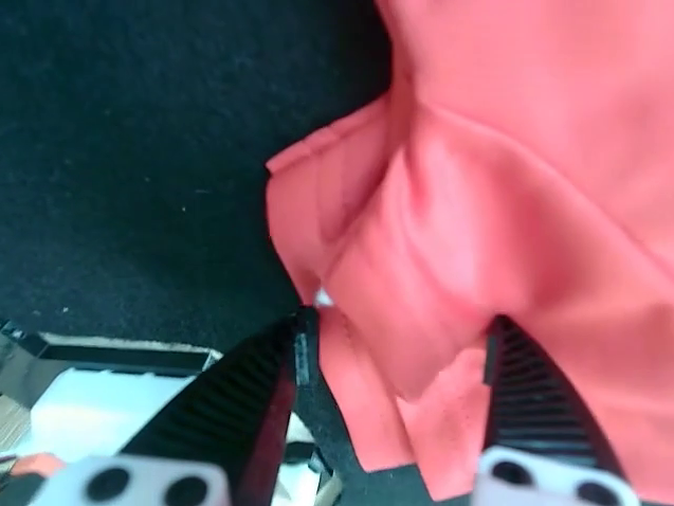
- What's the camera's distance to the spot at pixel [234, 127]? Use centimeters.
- About 10.5 centimeters.
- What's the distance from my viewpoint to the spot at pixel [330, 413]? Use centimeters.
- About 15.2 centimeters.
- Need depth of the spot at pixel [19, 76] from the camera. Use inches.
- About 4.0 inches.
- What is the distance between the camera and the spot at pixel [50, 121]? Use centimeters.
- About 10.9 centimeters.
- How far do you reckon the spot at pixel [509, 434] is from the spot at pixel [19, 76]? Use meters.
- About 0.122 meters.
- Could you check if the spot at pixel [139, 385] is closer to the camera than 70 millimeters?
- No.
